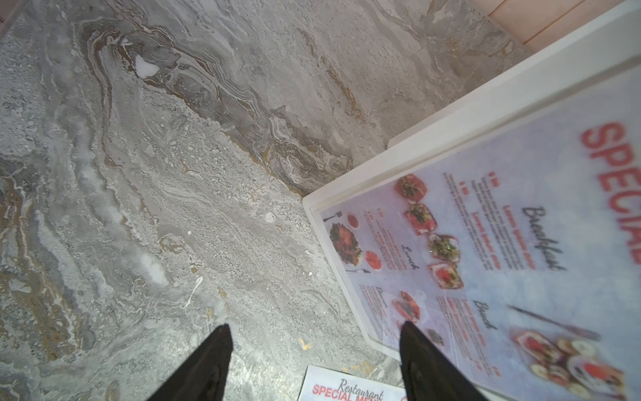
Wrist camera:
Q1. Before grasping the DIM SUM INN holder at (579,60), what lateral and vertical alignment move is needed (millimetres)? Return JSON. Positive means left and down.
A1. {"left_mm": -84, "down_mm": -94}

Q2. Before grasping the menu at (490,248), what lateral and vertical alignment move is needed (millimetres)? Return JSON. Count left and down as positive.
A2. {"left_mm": -84, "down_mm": -22}

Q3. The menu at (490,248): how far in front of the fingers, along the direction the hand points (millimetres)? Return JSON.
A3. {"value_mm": 25}

